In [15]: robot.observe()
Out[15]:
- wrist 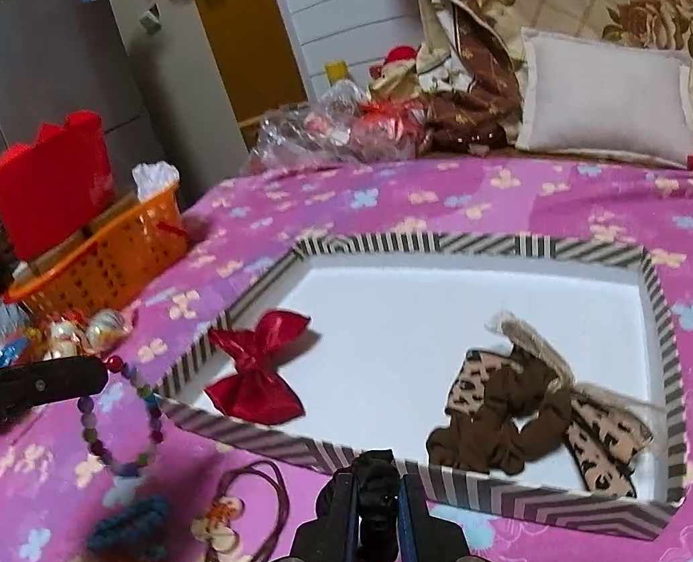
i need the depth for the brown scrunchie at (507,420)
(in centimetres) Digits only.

20.1

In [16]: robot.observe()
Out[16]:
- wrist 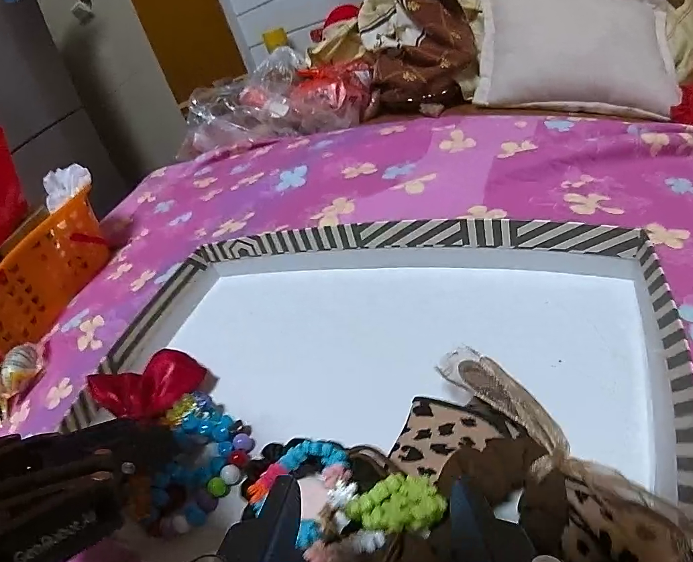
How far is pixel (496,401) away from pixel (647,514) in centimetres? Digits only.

7.4

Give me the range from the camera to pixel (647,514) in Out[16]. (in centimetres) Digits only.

8.8

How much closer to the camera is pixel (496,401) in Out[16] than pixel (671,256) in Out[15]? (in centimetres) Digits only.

16.7

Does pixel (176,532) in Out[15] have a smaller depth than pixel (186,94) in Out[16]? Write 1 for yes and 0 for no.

1

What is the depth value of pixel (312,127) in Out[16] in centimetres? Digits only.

80.1

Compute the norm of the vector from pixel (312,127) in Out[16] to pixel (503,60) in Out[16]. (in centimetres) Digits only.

40.2

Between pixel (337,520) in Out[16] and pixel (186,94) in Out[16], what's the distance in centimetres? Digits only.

147.8

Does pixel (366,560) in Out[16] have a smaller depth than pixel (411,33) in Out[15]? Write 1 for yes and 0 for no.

1

